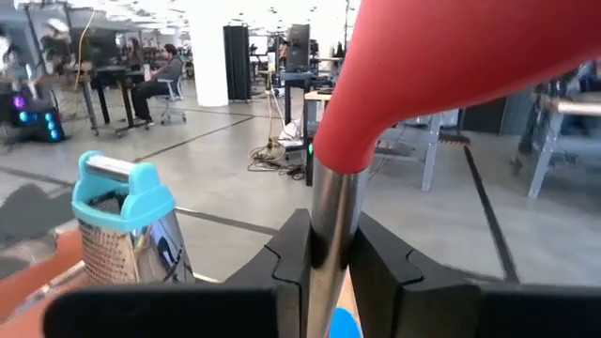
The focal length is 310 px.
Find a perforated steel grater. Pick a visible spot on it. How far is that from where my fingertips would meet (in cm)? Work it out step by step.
Where the fingertips would meet: pixel (330, 222), depth ≈ 10.9 cm
Perforated steel grater: pixel (128, 247), depth ≈ 35.7 cm
Ahead = object depth - fingertip depth = 35.7 - 10.9 = 24.8 cm
Right of the fingertips ≈ -21.3 cm
Down from the fingertips ≈ 7.2 cm
Straight-line distance = √(ahead² + right² + down²) = √(24.8² + (-21.3)² + 7.2²) = 33.5 cm
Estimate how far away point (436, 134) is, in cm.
279.6
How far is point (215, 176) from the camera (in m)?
3.278
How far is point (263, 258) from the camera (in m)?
0.069
